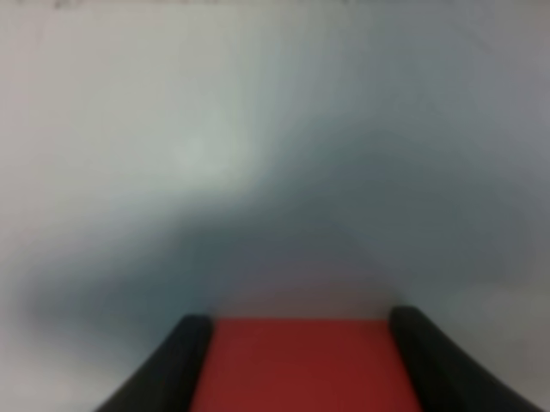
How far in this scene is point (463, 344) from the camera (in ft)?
0.318

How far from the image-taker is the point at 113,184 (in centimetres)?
11.1

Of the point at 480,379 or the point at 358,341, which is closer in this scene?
the point at 480,379

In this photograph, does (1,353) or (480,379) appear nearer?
(480,379)

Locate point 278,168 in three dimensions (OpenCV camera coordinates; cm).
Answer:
(0.0, -0.8, 10.9)

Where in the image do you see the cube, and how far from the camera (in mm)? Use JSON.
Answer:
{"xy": [302, 366], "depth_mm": 102}

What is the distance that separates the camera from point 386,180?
10.9 cm

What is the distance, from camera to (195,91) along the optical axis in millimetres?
106

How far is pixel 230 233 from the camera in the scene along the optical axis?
0.112m

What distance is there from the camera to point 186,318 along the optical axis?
115 mm

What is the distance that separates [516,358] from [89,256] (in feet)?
0.316

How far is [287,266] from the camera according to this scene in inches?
4.47

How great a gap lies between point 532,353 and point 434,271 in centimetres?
2.9

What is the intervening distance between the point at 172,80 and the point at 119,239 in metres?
0.036

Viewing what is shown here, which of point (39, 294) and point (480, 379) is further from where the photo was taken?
point (39, 294)

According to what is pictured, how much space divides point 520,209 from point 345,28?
52 millimetres

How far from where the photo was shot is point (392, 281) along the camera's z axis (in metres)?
0.114

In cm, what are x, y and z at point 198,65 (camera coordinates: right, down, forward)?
(-1.6, -2.8, 10.5)
